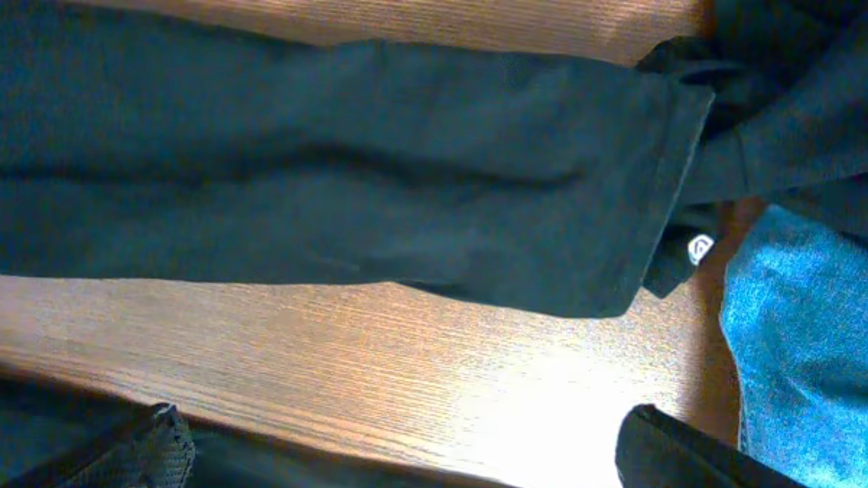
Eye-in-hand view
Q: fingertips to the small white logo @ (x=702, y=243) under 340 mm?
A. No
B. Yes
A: B.
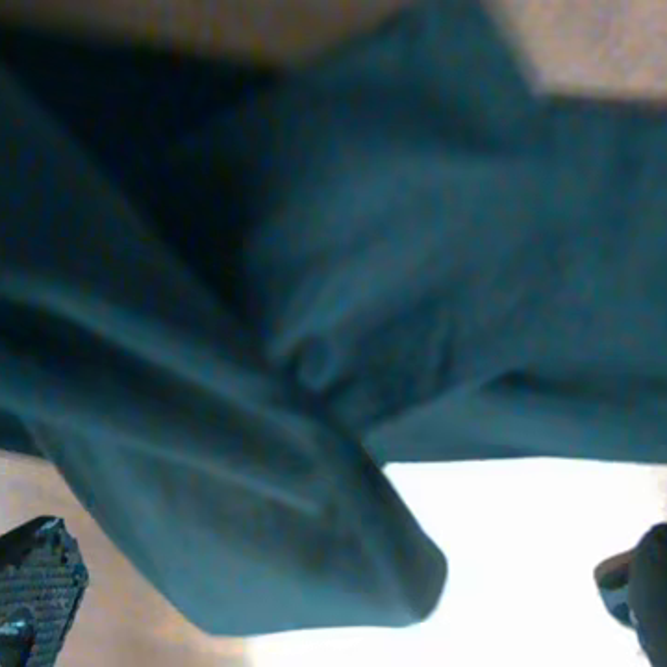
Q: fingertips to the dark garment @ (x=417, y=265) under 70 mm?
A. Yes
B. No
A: B.
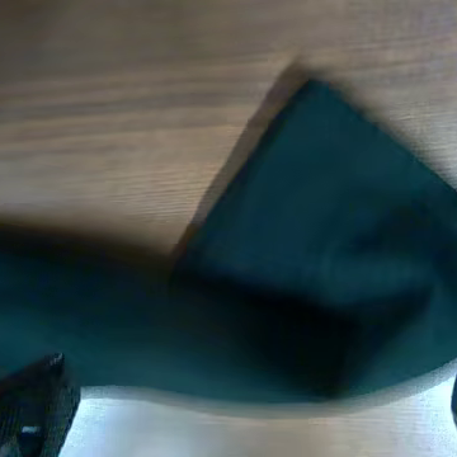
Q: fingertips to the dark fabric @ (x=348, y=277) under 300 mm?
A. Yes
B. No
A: A.
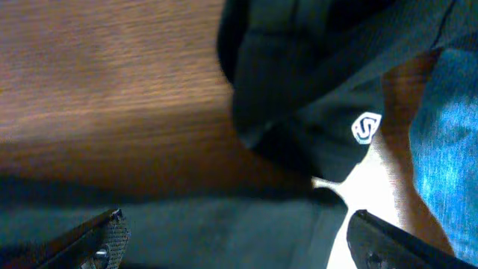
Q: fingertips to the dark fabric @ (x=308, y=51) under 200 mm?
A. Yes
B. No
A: A.
